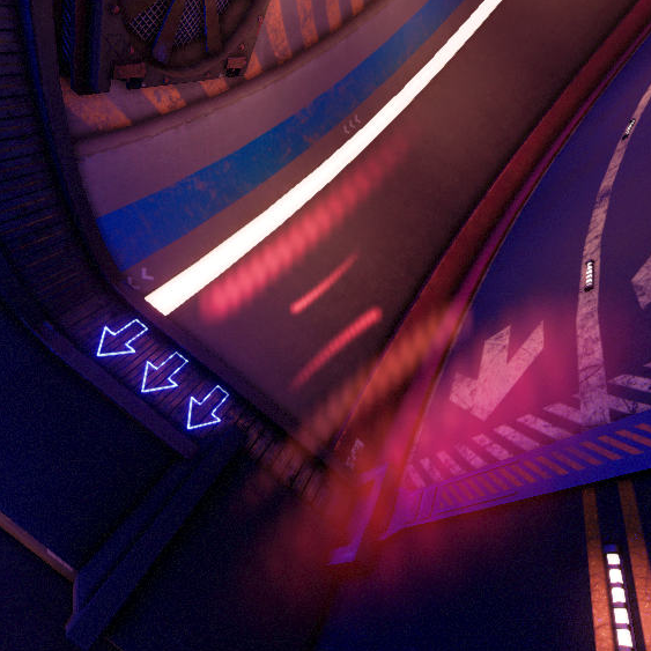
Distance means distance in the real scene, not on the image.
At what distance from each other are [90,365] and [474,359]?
9.94m

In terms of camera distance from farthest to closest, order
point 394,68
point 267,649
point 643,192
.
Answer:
point 394,68
point 643,192
point 267,649

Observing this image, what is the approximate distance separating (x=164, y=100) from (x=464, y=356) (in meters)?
11.7

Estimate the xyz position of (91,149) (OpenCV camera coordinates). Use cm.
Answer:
(-575, -435, 901)

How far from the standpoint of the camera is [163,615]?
7042mm

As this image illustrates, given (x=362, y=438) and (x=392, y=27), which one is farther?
(x=392, y=27)

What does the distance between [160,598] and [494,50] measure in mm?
29097

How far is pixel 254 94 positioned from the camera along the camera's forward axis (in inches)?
511

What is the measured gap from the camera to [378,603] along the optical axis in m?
7.10

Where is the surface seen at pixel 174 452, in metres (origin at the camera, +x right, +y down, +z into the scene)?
(-3.54, 2.96, 8.83)

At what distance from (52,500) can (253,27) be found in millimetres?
12673

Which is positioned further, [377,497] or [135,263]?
[135,263]

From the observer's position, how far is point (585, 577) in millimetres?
4390

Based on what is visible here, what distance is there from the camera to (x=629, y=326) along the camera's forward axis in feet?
21.1

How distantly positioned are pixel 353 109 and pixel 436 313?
11098mm

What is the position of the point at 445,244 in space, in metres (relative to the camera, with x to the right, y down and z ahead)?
(5.97, -4.04, 18.13)

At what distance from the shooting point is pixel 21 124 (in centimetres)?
725

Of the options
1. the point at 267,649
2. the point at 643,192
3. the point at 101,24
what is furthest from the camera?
the point at 643,192

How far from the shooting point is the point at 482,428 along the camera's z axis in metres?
8.04

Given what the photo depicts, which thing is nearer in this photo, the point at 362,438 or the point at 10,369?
the point at 10,369

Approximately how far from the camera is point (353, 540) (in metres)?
8.49

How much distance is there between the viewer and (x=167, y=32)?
8.54 m

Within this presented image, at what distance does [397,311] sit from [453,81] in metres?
15.2
